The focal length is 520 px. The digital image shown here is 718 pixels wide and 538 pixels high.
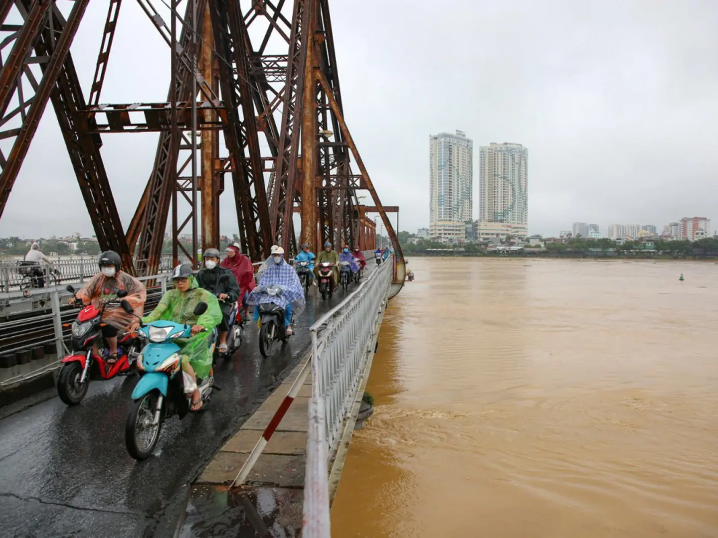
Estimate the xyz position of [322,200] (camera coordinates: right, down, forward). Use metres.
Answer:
(-1.40, -2.67, 20.06)

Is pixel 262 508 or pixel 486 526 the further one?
pixel 486 526

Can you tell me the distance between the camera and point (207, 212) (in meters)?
13.1

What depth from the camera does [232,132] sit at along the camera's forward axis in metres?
8.73

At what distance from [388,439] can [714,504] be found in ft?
12.7

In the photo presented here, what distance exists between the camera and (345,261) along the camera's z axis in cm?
1674

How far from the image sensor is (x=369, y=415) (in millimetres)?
7549

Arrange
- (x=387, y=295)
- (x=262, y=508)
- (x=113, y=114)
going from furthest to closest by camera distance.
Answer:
(x=387, y=295) > (x=113, y=114) > (x=262, y=508)

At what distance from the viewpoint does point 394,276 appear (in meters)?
18.3

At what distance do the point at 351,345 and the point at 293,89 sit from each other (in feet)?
31.5

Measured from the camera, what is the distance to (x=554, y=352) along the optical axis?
14.0 m

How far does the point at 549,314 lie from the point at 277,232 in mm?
15404

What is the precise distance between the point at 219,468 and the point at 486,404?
21.2ft

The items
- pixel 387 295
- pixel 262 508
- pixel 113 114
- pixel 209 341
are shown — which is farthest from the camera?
pixel 387 295

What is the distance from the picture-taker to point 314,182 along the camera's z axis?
14625mm

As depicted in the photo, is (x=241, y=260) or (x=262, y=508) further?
(x=241, y=260)

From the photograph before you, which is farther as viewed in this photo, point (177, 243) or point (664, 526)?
point (177, 243)

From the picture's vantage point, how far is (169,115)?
7.96 m

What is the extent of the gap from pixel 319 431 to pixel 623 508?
4.72 meters

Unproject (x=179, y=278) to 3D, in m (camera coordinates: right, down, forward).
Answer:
(-1.60, 0.09, 4.67)

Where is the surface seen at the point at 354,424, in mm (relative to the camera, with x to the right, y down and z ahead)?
(-39, 1319, 4389)

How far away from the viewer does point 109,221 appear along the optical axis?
23.7ft

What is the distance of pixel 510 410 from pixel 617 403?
2.12 m
